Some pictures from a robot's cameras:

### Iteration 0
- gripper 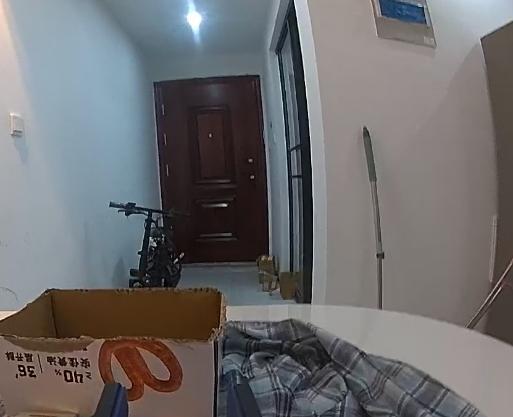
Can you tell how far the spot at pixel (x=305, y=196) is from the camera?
That's 2.68 m.

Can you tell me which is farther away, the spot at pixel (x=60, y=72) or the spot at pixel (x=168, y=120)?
It's the spot at pixel (x=168, y=120).

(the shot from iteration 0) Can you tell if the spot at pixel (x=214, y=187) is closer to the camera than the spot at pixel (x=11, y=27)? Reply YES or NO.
NO

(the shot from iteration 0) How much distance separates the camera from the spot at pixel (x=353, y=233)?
It's roughly 1.64 m from the lens.


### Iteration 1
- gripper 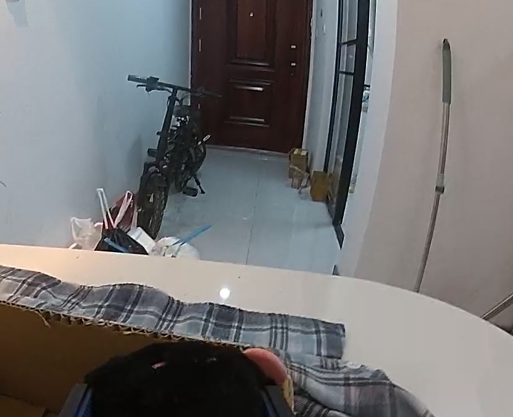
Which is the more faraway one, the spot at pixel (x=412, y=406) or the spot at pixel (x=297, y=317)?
It would be the spot at pixel (x=297, y=317).

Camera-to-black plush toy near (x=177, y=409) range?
0.08 m, roughly.

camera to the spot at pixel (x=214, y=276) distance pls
0.39 m or so.

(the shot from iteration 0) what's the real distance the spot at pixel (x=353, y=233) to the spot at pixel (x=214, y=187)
Approximately 2.79 m.

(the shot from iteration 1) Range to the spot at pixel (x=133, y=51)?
I'd say 2.14 m.

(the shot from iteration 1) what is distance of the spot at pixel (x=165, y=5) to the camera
2.68 m or so.

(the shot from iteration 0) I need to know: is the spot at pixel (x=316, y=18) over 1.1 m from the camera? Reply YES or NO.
YES

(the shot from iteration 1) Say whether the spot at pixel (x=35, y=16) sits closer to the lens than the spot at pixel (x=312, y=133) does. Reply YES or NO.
YES

